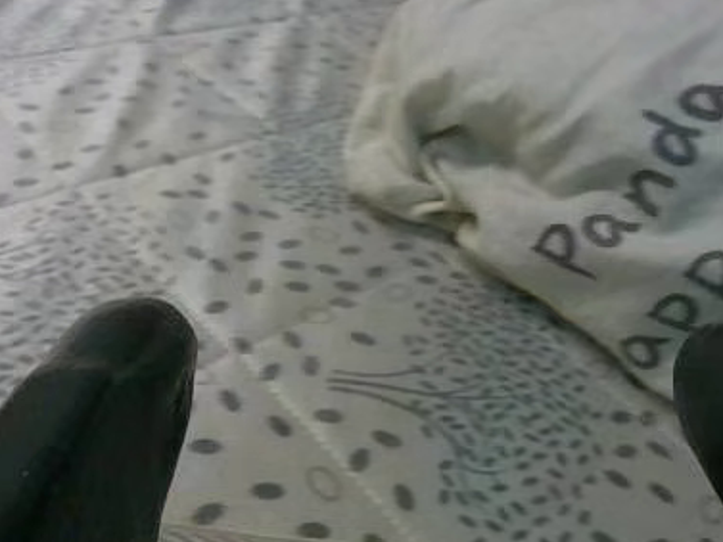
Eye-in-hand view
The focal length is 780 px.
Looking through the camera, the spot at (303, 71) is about 43.1 cm away.
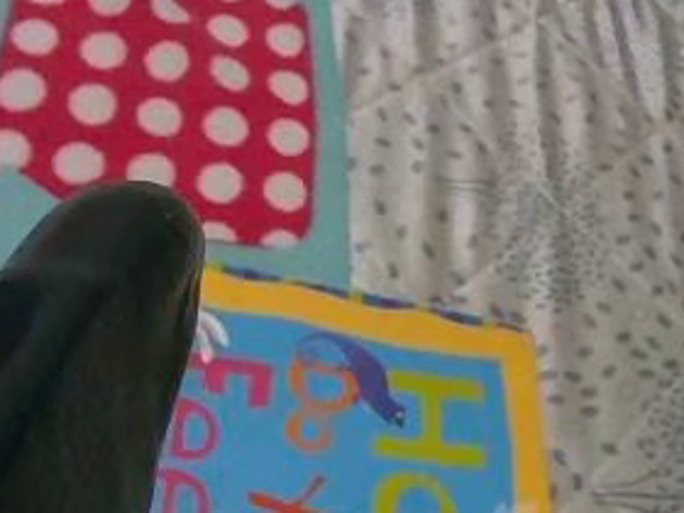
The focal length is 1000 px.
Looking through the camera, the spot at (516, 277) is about 45.8 cm away.
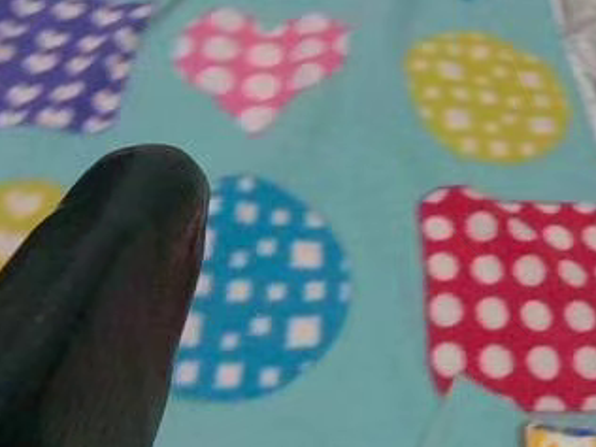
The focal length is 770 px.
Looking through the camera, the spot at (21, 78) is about 54.2 cm away.
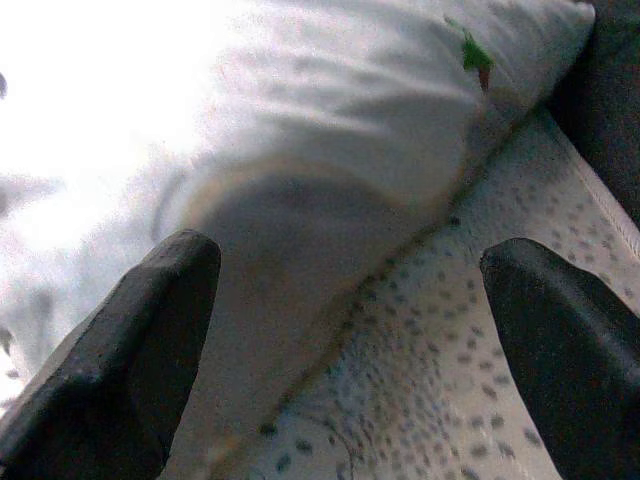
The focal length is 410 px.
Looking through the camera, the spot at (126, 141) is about 14.6 cm away.
